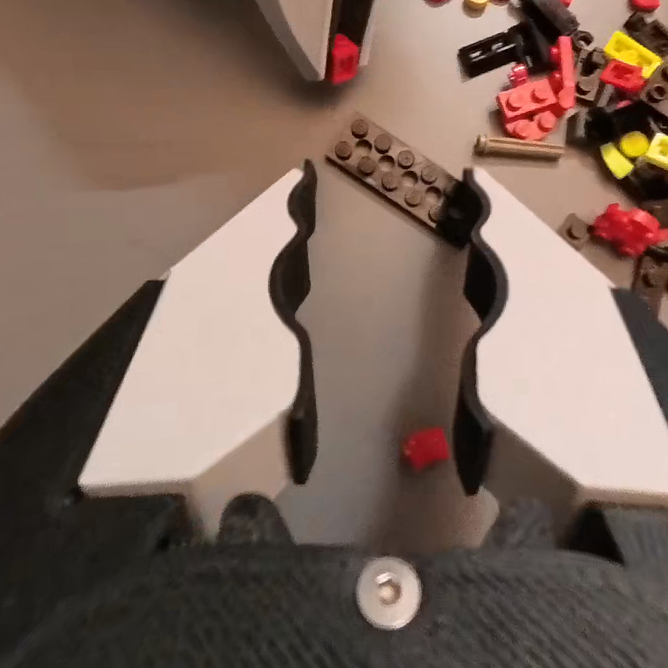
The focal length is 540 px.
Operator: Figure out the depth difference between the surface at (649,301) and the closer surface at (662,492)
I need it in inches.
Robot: Approx. 3.1 inches
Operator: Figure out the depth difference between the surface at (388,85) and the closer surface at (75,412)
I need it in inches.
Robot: Approx. 2.8 inches
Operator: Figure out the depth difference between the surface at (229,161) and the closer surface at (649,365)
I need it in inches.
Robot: Approx. 3.0 inches
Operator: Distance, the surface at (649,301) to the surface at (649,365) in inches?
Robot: Approx. 3.2 inches
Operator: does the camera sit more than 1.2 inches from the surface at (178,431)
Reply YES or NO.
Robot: YES
